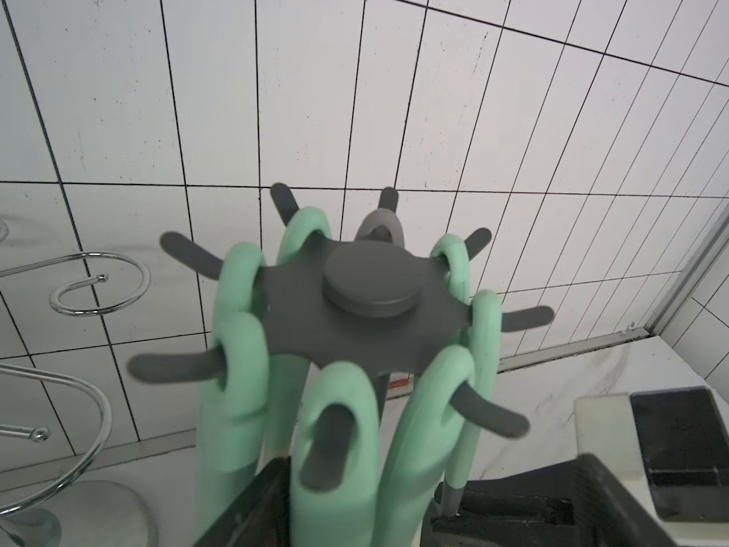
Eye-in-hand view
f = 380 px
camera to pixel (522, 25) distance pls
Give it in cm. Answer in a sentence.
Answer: I'd say 32.7 cm.
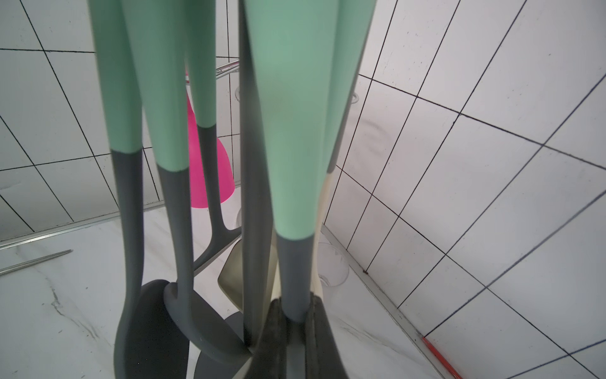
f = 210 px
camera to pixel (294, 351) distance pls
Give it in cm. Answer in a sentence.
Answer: I'd say 7.8 cm.
